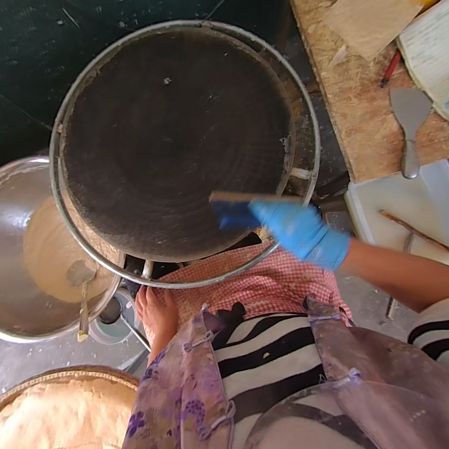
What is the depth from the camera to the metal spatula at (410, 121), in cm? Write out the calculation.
Opposite edges: (402, 87), (416, 177)
True span across the line of sight ≈ 20.9 cm
Span in the image = √((416 − 402)² + (177 − 87)²) = 91 px
Focal length ≈ 210 px
Depth = focal length × true span / span in the image = 210 × 20.9 / 91 = 48.2 cm
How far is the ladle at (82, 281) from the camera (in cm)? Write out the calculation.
Opposite edges: (87, 264), (78, 341)
True span across the line of sight ≈ 26.6 cm
Span in the image = √((87 − 78)² + (341 − 264)²) = 78 px
Depth = focal length × true span / span in the image = 210 × 26.6 / 78 = 71.6 cm
